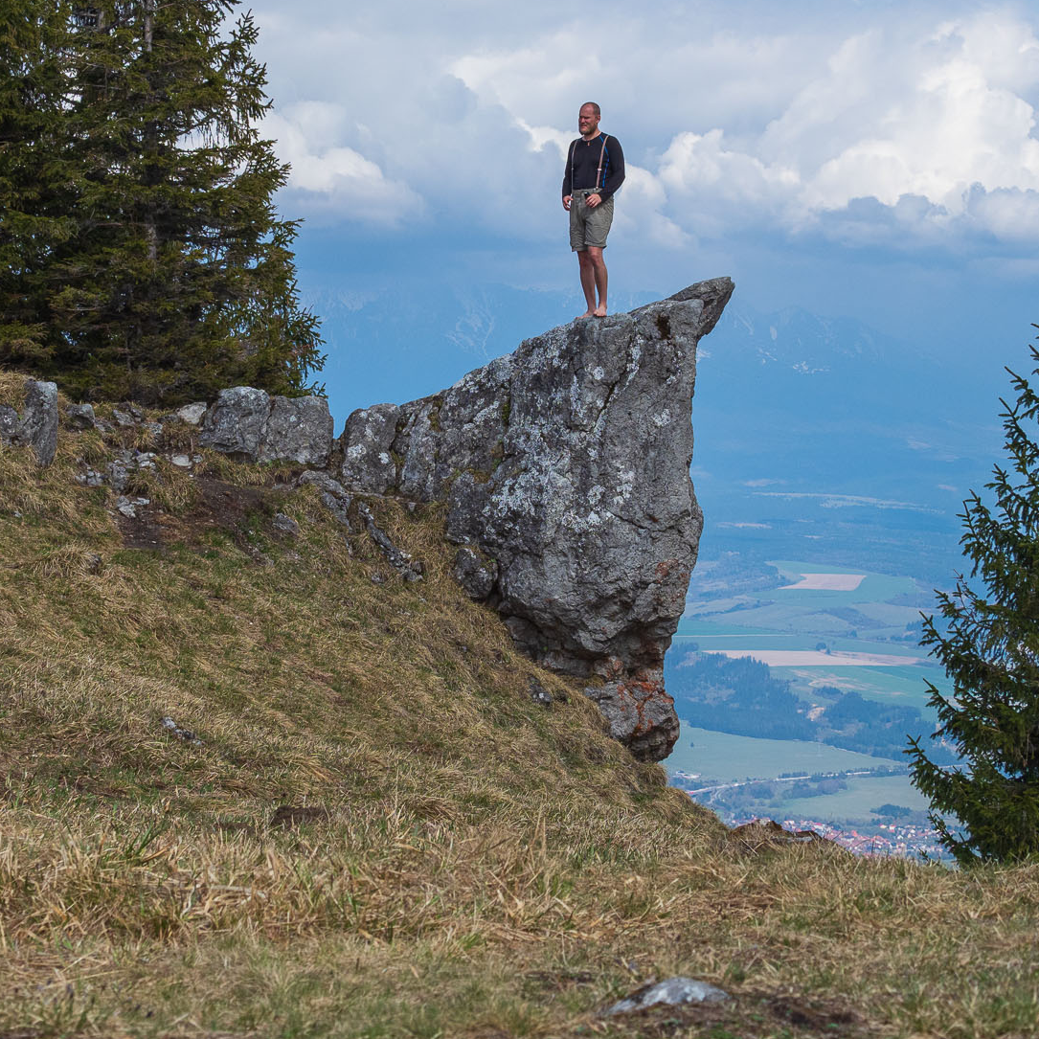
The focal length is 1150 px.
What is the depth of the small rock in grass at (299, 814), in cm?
771.9
